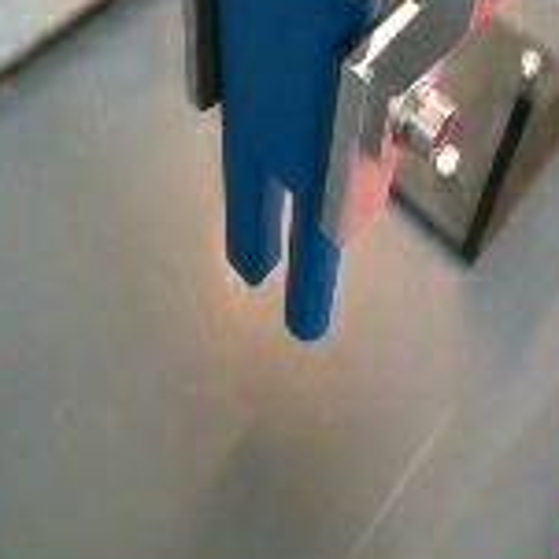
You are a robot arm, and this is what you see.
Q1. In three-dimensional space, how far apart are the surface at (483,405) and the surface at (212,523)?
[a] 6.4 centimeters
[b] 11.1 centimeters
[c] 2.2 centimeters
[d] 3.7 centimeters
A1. b

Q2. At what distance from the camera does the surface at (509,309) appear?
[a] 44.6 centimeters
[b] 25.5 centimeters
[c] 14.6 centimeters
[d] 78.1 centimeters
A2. b

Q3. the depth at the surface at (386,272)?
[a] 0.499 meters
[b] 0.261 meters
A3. b

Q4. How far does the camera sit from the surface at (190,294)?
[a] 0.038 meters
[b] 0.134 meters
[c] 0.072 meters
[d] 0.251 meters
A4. d

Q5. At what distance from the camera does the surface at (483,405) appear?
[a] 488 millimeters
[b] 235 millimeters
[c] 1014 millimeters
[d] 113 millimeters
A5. b

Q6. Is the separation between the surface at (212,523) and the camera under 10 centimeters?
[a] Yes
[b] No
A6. b

